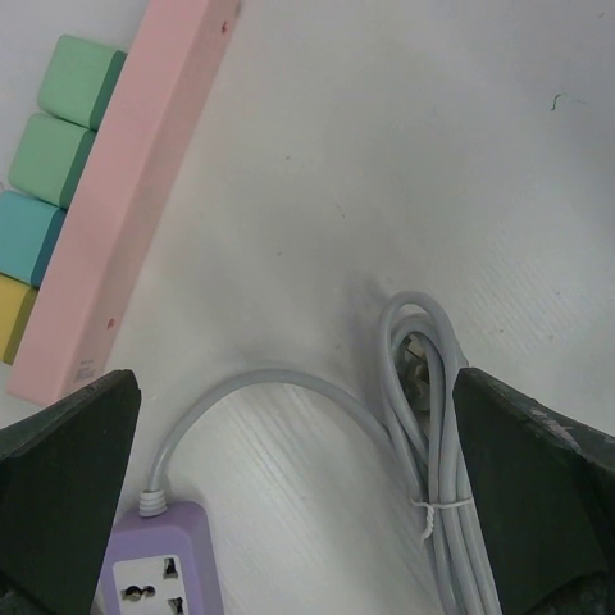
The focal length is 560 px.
Which way, left or right, should a helper shove the pink power strip, as seen by the camera, so the gap between it and the gripper grows?
(A) left
(B) right
(A)

Sweeping sideways from the photo's centre, which direction gets you to the edge without ever passing the pink power strip, left or right?
(A) left
(B) right
(B)

Are both of these false from the camera's view: 'the plug is right of the gripper' and 'the gripper is left of the plug'?
(A) no
(B) yes
(B)

If the left and right halves of the photo were swapped, would the plug end up in the right half?
(A) yes
(B) no
(A)

